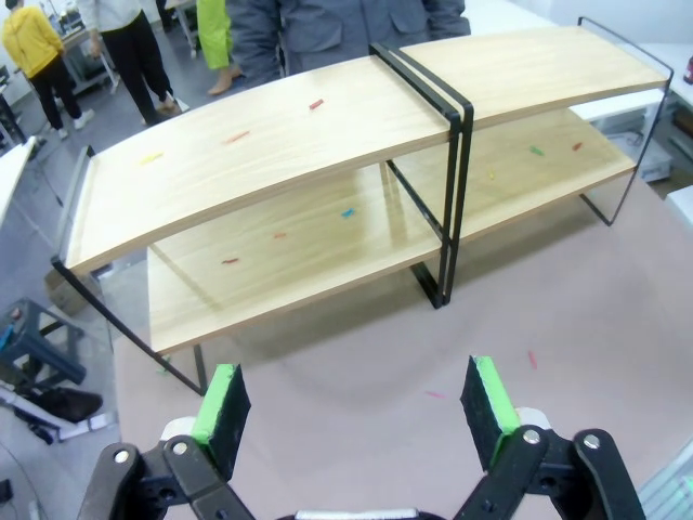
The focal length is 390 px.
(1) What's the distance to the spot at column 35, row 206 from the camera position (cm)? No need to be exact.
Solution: The camera is 243cm from the spot at column 35, row 206.
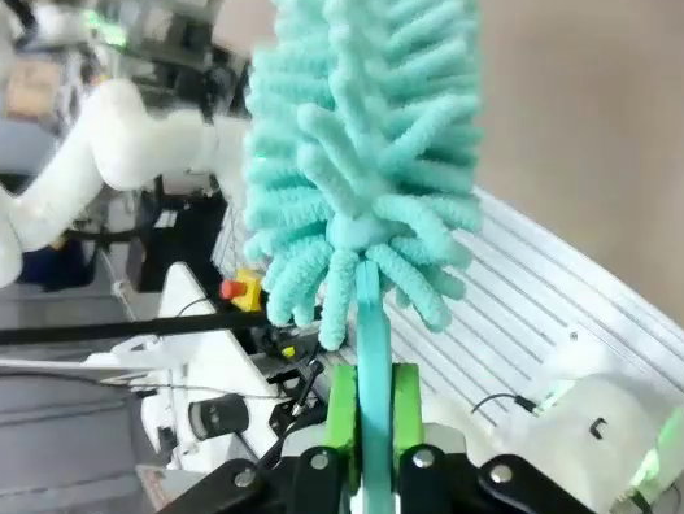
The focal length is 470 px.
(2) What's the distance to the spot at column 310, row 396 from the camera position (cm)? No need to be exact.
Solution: The camera is 81cm from the spot at column 310, row 396.
